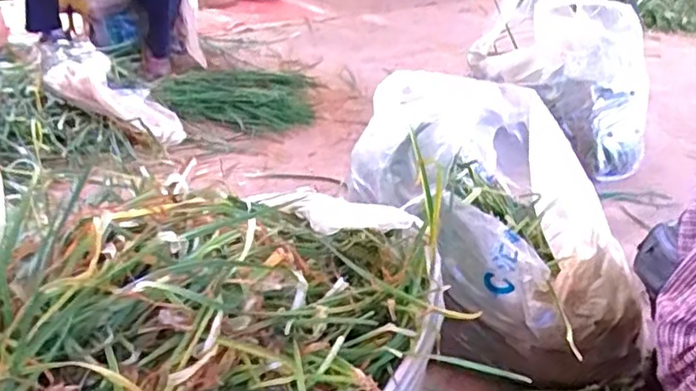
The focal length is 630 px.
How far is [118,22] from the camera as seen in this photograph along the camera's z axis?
8.358 feet

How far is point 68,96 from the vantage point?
6.370ft

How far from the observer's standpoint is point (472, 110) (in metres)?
1.374

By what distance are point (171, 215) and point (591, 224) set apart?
0.813m

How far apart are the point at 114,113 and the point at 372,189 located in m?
1.234

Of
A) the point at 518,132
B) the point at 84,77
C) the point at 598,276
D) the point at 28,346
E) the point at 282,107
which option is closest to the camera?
the point at 28,346

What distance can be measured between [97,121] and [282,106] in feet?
1.905

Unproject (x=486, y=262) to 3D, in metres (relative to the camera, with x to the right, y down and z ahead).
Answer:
(0.215, 0.104, 0.984)

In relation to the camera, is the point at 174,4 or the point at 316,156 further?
the point at 174,4

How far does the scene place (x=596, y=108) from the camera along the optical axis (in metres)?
1.965

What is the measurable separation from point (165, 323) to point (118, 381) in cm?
8.3

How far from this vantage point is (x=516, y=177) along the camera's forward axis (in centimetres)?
155.2

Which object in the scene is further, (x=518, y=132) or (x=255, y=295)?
(x=518, y=132)

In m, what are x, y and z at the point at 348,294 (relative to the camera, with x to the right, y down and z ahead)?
(0.001, 0.118, 0.751)

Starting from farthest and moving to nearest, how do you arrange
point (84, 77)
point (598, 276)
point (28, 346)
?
point (84, 77), point (598, 276), point (28, 346)

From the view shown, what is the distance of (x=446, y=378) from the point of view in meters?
1.173

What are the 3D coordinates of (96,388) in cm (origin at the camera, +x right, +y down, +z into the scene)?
(-23.5, 18.0, 59.3)

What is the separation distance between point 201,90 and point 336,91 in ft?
1.922

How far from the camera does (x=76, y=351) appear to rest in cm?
60.7

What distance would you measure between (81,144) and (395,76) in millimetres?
1081

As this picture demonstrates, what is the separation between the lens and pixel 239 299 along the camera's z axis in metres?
0.656

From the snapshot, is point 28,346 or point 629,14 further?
point 629,14

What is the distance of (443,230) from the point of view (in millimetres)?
1037
